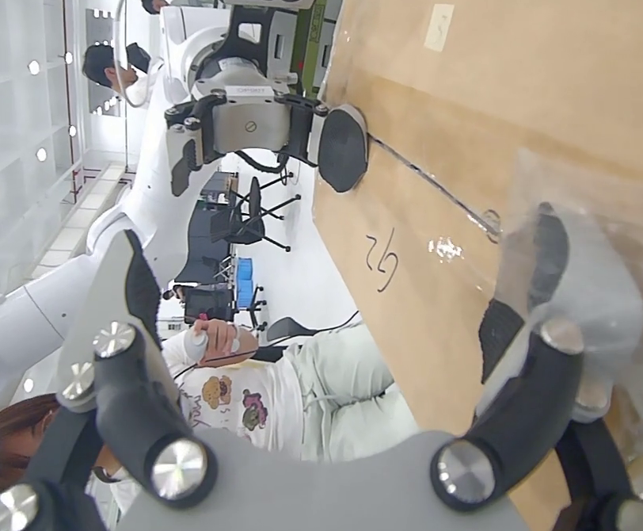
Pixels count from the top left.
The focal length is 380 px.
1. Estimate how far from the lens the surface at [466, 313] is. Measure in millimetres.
Roughly 162 mm from the viewpoint.
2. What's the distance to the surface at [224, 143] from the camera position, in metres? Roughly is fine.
It's roughly 0.26 m from the lens.
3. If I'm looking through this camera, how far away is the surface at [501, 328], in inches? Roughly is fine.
About 4 in.
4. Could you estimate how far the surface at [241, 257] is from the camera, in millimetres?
I'd estimate 4799 mm.
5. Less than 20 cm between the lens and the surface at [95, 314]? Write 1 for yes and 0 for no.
1
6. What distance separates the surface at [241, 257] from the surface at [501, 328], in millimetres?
Just about 4831 mm.
